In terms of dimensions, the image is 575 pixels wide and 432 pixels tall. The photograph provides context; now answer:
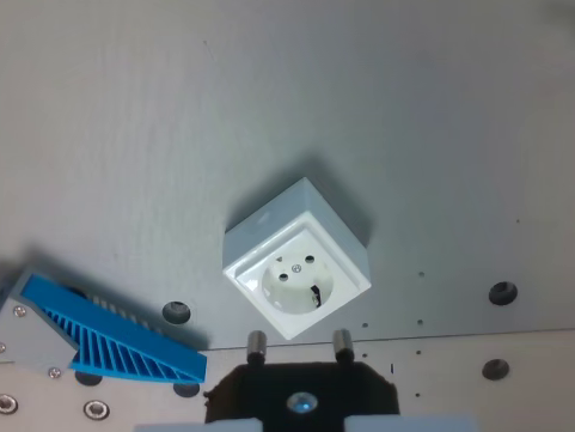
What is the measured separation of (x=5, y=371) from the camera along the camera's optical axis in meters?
0.49

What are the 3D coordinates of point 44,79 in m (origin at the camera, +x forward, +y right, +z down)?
(0.400, -0.132, -0.074)

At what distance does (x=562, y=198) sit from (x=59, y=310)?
0.31 metres

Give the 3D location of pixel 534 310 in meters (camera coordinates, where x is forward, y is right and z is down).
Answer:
(0.469, 0.160, 0.061)

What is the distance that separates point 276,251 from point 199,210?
0.07 meters

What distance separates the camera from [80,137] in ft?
1.36

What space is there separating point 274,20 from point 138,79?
81 millimetres

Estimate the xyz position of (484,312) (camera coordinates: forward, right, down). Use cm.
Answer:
(46.9, 12.8, 6.3)

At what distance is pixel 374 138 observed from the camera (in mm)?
415

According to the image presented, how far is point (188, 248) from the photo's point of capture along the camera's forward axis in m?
0.45

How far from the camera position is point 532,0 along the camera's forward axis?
38.3 centimetres

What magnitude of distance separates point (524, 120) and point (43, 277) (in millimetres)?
303

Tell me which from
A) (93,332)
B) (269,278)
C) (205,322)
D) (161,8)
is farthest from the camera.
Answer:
(205,322)

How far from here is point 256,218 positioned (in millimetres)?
425

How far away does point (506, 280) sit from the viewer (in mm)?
458

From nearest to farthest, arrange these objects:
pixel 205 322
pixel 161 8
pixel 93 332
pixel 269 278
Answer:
pixel 161 8 < pixel 269 278 < pixel 93 332 < pixel 205 322

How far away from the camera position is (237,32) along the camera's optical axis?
0.39 metres

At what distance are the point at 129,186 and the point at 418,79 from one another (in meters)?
0.18

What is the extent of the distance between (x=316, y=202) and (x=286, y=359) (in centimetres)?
12.9

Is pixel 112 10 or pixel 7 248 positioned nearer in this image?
pixel 112 10

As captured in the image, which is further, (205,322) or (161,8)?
(205,322)

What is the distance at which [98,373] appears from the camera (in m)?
0.45
